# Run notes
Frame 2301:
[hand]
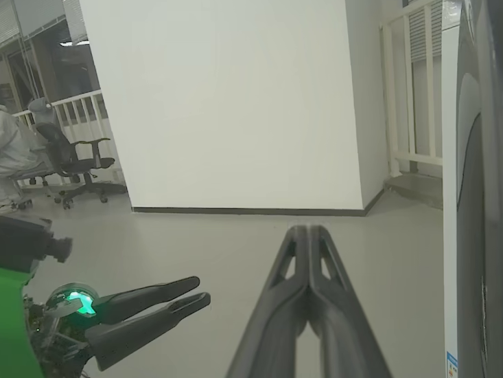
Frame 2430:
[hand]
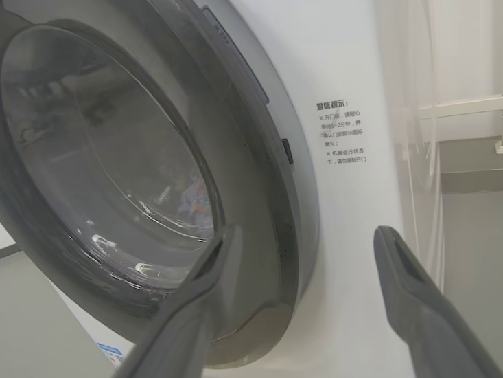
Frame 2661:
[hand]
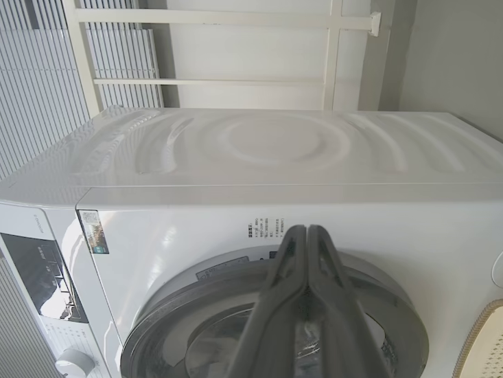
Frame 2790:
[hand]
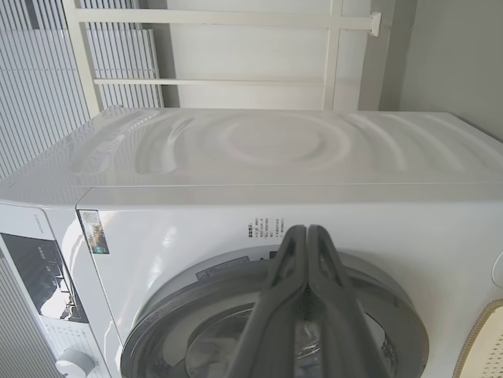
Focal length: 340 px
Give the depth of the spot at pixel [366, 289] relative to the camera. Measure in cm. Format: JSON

{"value_cm": 42}

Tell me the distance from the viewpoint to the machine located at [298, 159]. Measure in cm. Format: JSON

{"value_cm": 55}

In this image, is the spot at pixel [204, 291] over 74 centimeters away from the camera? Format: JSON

{"value": false}

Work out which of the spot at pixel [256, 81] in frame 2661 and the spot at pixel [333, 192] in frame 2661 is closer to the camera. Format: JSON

{"value": "spot at pixel [333, 192] in frame 2661"}

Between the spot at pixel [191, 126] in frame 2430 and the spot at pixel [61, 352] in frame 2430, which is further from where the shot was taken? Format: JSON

{"value": "spot at pixel [61, 352] in frame 2430"}

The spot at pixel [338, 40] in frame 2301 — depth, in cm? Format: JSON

{"value_cm": 167}

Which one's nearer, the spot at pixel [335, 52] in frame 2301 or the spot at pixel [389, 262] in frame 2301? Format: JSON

{"value": "spot at pixel [389, 262] in frame 2301"}

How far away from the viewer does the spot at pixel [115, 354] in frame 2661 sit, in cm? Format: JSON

{"value_cm": 56}

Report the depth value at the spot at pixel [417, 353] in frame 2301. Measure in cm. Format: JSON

{"value_cm": 81}

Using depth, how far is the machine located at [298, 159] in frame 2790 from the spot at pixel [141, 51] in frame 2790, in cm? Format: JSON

{"value_cm": 95}

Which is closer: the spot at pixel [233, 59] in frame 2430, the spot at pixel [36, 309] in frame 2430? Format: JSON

{"value": "spot at pixel [233, 59] in frame 2430"}

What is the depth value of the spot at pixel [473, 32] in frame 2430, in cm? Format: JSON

{"value_cm": 91}

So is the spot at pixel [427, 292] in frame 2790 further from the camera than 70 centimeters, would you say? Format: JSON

{"value": false}

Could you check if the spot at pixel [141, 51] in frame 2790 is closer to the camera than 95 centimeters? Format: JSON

{"value": false}

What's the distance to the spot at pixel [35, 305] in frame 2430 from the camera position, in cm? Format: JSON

{"value_cm": 116}

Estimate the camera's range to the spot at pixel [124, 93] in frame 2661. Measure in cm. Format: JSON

{"value_cm": 132}

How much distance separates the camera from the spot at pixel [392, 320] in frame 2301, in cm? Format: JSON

{"value_cm": 96}

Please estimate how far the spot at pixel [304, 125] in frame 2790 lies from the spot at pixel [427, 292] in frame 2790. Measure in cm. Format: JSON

{"value_cm": 40}

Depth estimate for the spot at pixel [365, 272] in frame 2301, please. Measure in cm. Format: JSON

{"value_cm": 127}

